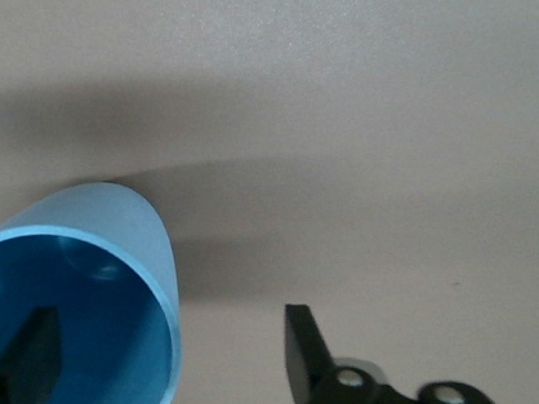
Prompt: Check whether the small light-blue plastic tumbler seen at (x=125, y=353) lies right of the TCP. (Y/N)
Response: N

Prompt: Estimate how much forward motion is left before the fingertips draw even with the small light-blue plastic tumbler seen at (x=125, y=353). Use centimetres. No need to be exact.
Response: 3

